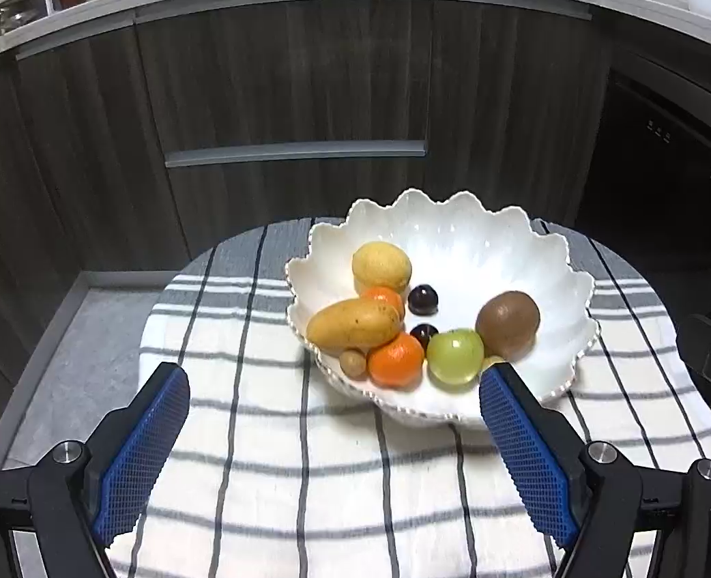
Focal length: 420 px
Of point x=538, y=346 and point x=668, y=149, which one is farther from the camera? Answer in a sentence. Point x=668, y=149 is further.
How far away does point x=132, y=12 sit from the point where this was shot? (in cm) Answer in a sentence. That's 60.5 cm.
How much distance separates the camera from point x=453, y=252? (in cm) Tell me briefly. About 45.7 cm from the camera.
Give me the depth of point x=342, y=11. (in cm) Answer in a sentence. It's about 65.0 cm away.
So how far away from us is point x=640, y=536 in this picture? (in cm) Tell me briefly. About 23.0 cm from the camera.
